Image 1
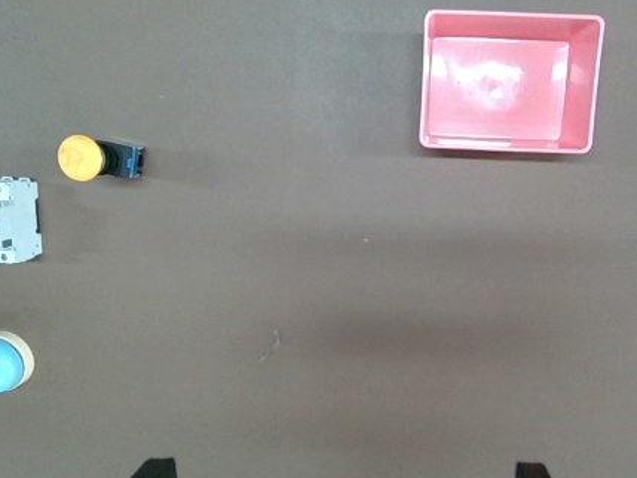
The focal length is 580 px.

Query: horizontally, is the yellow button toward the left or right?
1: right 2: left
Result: 2
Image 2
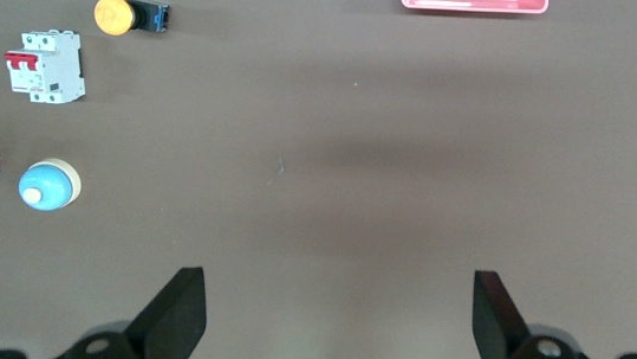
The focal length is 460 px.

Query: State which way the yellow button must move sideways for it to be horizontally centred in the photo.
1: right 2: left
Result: 1
